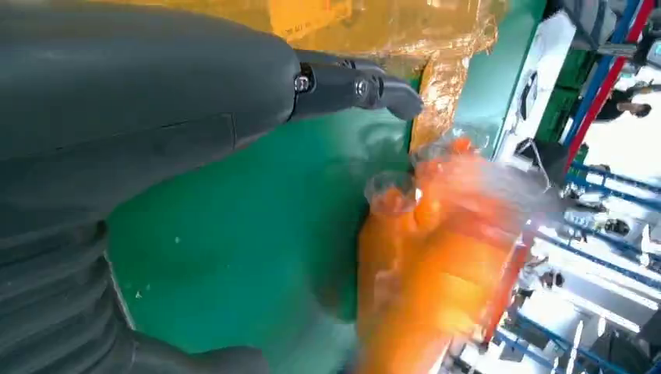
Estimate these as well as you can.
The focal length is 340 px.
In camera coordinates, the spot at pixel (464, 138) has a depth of 47.3 cm.
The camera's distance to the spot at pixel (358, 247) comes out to 41.5 cm.
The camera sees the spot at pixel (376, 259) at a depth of 37.9 cm.
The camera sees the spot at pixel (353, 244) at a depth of 42.0 cm.
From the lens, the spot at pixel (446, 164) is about 41.6 cm away.
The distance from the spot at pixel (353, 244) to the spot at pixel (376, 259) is 4.9 cm.
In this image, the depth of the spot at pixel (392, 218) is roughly 37.1 cm.
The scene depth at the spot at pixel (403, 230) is 36.7 cm.
